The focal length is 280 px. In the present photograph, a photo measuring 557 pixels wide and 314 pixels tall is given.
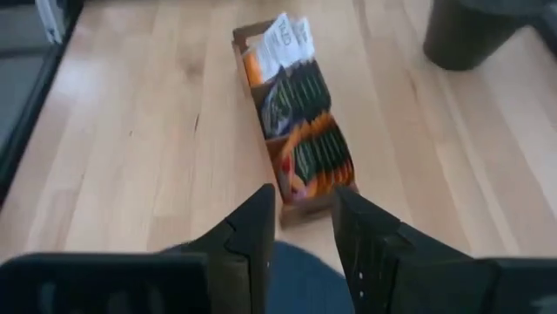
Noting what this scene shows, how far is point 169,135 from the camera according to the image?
0.365m

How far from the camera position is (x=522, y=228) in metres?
0.282

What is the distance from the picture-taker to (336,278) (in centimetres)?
27.3

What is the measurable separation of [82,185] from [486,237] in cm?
45.4

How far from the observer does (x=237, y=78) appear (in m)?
0.401

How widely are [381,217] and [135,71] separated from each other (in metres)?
0.446

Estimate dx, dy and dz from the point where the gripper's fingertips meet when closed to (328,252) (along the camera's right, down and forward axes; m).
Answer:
(0.041, 0.079, 0.177)

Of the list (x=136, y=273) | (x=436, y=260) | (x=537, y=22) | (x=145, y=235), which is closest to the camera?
(x=136, y=273)

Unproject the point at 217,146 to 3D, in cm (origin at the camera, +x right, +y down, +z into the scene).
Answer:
(-7.6, -1.3, 35.3)

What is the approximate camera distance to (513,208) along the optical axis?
0.957 ft

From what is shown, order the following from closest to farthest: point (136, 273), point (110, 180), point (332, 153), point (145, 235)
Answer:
point (136, 273) < point (332, 153) < point (145, 235) < point (110, 180)

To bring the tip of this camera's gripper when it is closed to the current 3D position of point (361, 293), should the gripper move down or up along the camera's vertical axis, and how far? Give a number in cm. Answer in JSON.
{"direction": "down", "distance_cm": 2.0}

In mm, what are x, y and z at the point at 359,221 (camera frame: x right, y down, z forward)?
(23, 18, 80)

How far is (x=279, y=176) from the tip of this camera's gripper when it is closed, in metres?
0.174

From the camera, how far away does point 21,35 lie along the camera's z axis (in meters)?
0.478

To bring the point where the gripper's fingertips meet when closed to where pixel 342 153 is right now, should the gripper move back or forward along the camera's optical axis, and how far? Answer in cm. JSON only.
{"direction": "forward", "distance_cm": 14.4}

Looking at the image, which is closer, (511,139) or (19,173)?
(511,139)

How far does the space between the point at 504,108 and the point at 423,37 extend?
149mm

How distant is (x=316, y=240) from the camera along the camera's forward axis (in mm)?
293

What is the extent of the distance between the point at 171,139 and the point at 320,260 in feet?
0.765

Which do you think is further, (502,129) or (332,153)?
(502,129)

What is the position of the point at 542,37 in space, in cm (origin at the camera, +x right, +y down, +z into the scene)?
(36.8, -16.4, 39.0)

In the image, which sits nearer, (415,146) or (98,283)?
(98,283)

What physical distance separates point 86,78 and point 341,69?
38.1cm

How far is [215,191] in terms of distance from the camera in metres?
0.326

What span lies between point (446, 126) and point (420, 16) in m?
0.200

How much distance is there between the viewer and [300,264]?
28.1 centimetres
